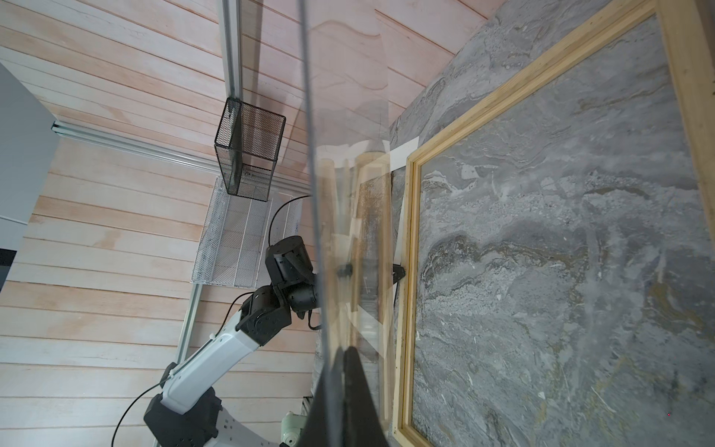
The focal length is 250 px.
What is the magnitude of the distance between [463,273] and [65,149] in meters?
1.20

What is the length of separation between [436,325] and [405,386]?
10.9 centimetres

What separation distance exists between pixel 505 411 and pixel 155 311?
3.164 ft

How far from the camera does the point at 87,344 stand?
74.9 centimetres

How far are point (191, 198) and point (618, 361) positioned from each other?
3.482 feet

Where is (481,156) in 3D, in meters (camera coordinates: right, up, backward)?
(0.191, 0.080, -0.336)

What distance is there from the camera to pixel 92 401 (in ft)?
2.39

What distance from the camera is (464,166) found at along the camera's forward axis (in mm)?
363

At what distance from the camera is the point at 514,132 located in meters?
0.30

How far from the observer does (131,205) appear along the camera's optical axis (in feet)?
2.79

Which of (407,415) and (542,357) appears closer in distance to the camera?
(542,357)

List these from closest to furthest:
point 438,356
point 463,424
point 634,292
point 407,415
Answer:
1. point 634,292
2. point 463,424
3. point 438,356
4. point 407,415

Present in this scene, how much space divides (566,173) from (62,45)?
36.31 inches

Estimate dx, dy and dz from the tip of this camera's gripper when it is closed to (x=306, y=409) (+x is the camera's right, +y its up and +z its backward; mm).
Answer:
(-111, -550, -744)

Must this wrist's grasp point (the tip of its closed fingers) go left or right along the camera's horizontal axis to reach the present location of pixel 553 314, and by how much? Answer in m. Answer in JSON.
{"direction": "right", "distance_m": 0.195}

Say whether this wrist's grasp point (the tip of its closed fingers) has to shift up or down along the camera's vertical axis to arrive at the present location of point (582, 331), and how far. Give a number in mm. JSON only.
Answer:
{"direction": "down", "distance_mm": 36}

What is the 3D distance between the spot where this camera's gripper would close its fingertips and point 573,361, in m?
0.23

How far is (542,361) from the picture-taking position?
228mm

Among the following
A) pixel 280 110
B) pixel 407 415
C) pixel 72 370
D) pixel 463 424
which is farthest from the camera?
pixel 72 370

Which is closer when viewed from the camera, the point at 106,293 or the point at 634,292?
the point at 634,292

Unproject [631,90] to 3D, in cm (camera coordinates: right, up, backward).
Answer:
(23.7, 9.8, -20.3)

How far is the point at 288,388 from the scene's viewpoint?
90.4cm

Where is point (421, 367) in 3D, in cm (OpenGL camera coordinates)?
(12.1, -20.7, -37.1)

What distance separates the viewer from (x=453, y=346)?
12.74 inches

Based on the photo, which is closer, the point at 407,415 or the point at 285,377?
the point at 407,415

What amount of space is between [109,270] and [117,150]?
38.4 centimetres

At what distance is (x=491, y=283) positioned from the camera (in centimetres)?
28.9
